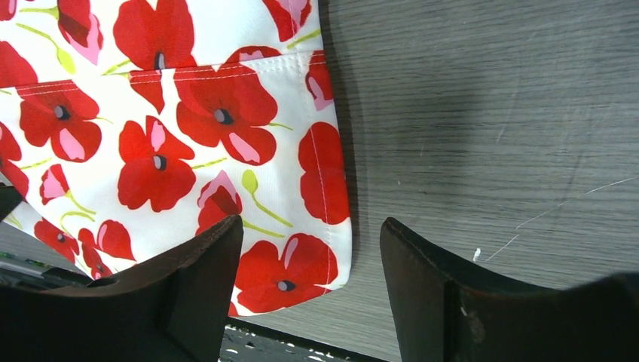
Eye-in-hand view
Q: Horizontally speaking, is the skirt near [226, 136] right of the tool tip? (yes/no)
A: no
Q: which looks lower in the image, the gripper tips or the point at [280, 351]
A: the point at [280, 351]
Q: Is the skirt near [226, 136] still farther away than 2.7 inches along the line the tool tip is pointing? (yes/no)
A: no
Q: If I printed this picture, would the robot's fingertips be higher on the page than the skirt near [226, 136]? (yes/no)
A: no
